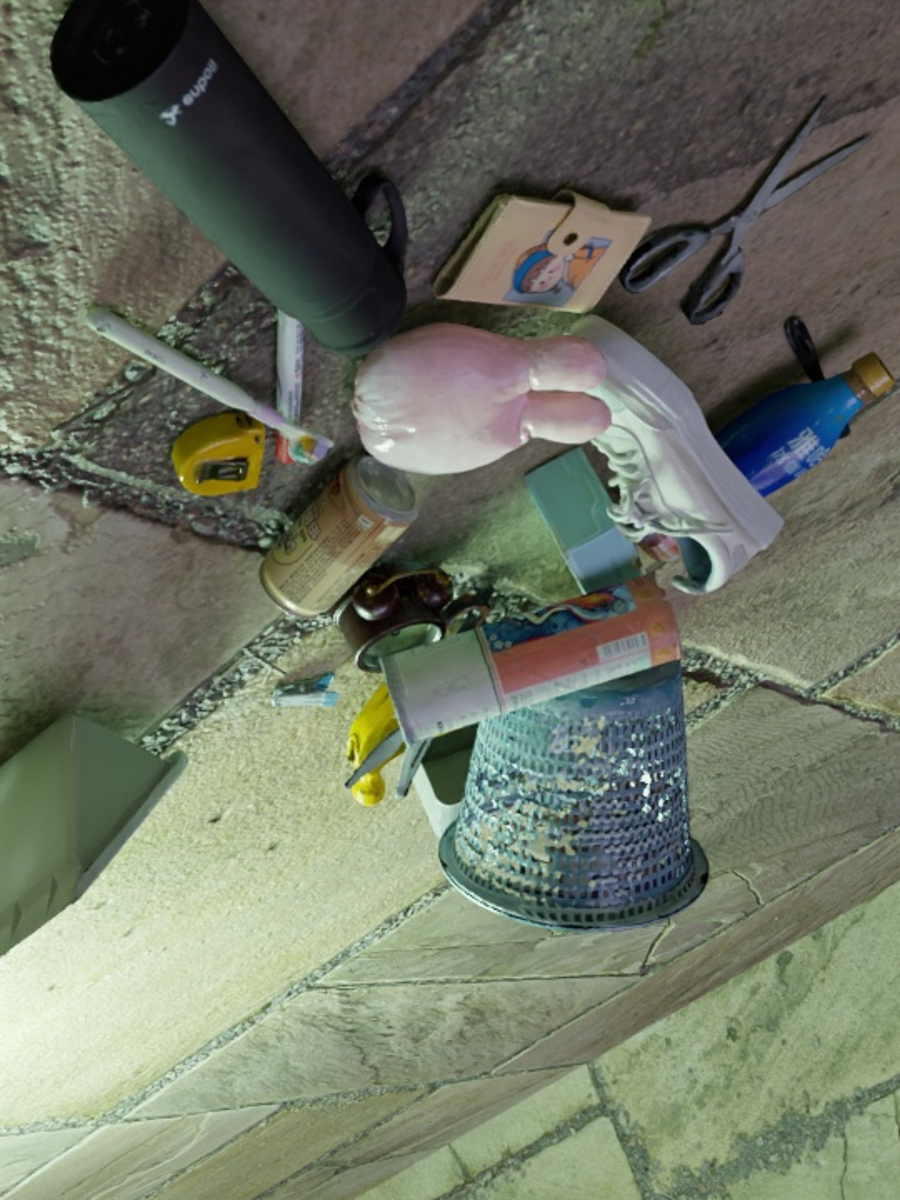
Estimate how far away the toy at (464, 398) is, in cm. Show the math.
Edge pixels: (351, 400), (603, 382)
True span: about 15.5 cm
Span in the image = sqrt((603 - 351)^2 + (400 - 382)^2) = 253 px
Focal length: about 1530 px
Distance from the camera = focal length * true span / span in the image = 1530 * 15.5 / 253 = 93.7 cm
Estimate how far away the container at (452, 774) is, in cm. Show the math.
Edge pixels: (480, 724), (438, 840)
True span: about 11.6 cm
Span in the image = sqrt((480 - 438)^2 + (840 - 724)^2) = 123 px
Distance from the camera = focal length * true span / span in the image = 1530 * 11.6 / 123 = 144.3 cm
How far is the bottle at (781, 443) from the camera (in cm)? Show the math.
Edge pixels: (638, 542), (891, 373)
True span: about 22.8 cm
Span in the image = sqrt((891 - 638)^2 + (542 - 373)^2) = 304 px
Distance from the camera = focal length * true span / span in the image = 1530 * 22.8 / 304 = 114.8 cm
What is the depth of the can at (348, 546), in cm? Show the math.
Edge pixels: (400, 470), (277, 606)
True span: about 12.4 cm
Span in the image = sqrt((400 - 277)^2 + (606 - 470)^2) = 183 px
Distance from the camera = focal length * true span / span in the image = 1530 * 12.4 / 183 = 103.7 cm
